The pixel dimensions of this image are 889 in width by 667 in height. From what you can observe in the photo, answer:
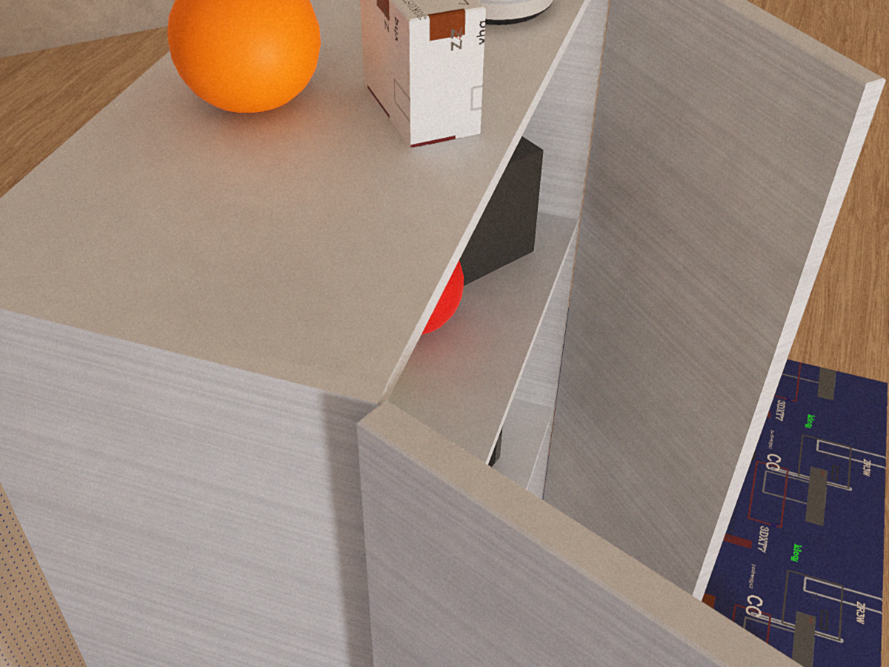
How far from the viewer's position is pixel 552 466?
0.962 meters

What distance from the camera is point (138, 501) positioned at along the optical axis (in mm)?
412

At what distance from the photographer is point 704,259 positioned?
0.643 meters

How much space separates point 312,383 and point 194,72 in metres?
0.175

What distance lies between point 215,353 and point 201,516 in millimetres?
99

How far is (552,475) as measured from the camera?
0.969 metres

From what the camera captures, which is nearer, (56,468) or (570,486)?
(56,468)

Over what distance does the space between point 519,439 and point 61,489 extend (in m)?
0.512

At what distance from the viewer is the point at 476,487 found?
0.972 ft

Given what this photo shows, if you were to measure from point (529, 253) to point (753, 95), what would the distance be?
0.221 m

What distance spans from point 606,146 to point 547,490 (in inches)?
16.26

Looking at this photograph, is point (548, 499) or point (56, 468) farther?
point (548, 499)

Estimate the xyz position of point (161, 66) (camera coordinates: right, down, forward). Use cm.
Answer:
(-14.2, -13.4, 48.8)

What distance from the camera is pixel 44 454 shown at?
411 mm

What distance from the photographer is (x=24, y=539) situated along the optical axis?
1.000 metres

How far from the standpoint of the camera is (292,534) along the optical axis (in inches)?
15.37

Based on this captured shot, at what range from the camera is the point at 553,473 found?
0.966 metres

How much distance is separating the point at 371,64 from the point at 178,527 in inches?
8.95

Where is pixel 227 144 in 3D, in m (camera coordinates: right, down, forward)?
(-0.097, -0.084, 0.436)

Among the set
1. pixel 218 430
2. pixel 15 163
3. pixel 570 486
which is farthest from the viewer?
pixel 15 163

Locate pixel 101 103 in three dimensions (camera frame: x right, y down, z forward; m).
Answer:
(-1.155, -0.775, 3.283)

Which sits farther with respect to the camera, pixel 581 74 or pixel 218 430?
pixel 581 74

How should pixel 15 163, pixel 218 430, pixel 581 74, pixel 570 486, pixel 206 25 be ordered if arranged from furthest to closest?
pixel 15 163
pixel 570 486
pixel 581 74
pixel 206 25
pixel 218 430
